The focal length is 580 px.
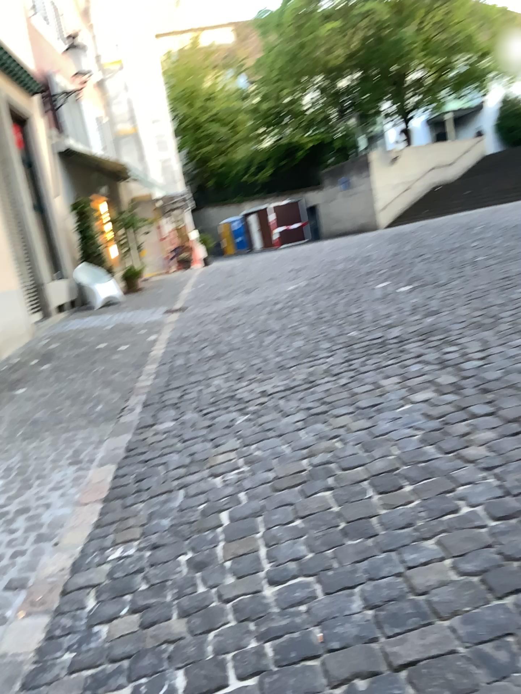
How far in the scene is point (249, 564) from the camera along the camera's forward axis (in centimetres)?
212

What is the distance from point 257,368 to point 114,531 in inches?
85.0

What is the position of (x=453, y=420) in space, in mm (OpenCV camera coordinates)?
(956, 399, 2854)

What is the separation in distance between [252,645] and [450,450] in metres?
1.30

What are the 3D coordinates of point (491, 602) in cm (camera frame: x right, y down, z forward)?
(67, 76, 168)

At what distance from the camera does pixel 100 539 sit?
100 inches

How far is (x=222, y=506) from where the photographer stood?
2568 millimetres

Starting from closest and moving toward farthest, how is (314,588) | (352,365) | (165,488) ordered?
1. (314,588)
2. (165,488)
3. (352,365)

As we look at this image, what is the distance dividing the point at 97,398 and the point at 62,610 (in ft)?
8.58

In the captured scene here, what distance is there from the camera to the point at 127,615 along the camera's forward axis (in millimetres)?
2006

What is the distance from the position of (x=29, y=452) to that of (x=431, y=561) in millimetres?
2710

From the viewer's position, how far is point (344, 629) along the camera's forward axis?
1.71 meters

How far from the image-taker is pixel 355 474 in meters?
2.57

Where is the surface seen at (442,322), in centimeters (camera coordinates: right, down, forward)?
(143, -13, 453)

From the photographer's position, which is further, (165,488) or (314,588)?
(165,488)

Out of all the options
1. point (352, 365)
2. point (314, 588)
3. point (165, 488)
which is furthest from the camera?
point (352, 365)

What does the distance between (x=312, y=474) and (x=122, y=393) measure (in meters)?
2.44

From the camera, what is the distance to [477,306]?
470 cm

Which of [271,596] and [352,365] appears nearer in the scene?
[271,596]

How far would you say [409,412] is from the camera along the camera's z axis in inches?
120

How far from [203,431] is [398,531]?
1647 millimetres

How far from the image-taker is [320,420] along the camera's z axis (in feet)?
10.6
